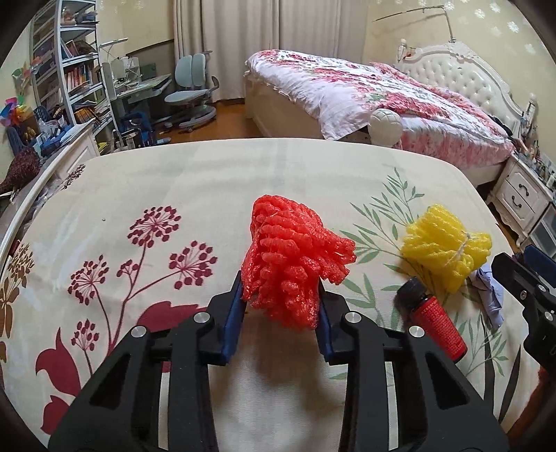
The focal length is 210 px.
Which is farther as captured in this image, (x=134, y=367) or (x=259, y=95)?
(x=259, y=95)

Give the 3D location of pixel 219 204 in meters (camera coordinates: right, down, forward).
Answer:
(-0.056, -0.019, 0.194)

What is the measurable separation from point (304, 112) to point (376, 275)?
651 mm

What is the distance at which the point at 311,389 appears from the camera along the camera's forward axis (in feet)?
0.31

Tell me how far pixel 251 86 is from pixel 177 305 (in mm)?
1952

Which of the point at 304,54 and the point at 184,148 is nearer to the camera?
the point at 184,148

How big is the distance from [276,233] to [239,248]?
0.08 meters

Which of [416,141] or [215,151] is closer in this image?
[215,151]

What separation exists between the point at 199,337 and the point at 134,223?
0.546 ft

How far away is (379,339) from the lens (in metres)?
0.06

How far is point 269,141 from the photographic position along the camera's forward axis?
0.921ft

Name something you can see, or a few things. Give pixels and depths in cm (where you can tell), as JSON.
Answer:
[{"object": "yellow foam-net fruit sleeve", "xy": [448, 250]}, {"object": "red foam-net fruit sleeve", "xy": [294, 266]}, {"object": "black cap", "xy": [412, 292], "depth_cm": 11.5}, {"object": "cream floral bedspread", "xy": [208, 181], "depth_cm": 21.9}]

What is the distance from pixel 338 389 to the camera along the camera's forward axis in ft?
0.30

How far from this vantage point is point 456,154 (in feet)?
2.08

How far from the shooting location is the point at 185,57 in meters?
1.57

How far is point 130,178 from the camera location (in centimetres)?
23.3

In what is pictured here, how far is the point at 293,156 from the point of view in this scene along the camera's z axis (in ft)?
0.83

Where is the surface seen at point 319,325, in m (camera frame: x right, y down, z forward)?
(0.017, 0.042, 0.080)
